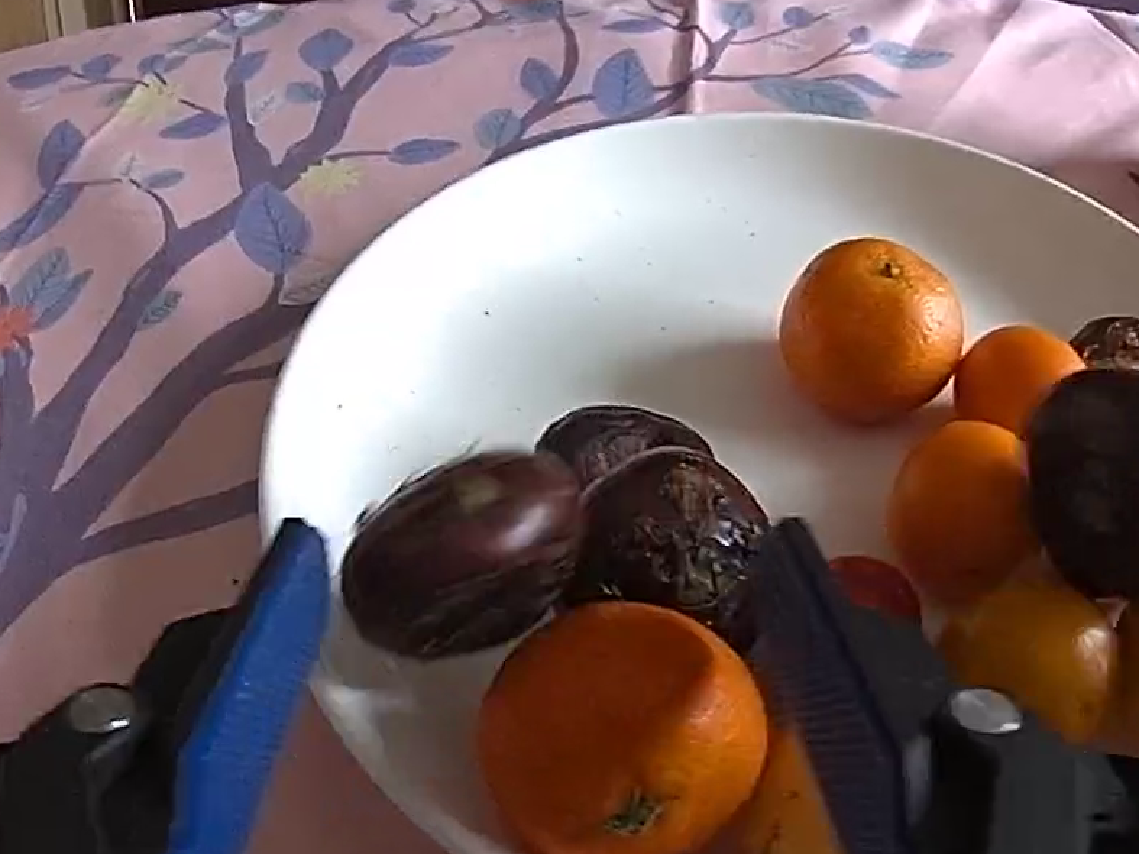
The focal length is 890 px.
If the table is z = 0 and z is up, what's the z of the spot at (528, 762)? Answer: approximately 4.6 cm
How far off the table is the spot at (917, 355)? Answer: approximately 3.2 cm
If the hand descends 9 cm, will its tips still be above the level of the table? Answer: no
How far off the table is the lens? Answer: approximately 17.0 cm
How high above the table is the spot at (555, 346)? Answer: approximately 0.0 cm
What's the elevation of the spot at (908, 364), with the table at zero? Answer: approximately 3.0 cm
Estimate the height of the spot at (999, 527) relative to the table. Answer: approximately 3.3 cm
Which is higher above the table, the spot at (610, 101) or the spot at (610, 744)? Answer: the spot at (610, 744)
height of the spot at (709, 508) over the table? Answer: approximately 4.4 cm
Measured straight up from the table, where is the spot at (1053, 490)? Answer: approximately 5.2 cm
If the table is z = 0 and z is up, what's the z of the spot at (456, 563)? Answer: approximately 5.6 cm
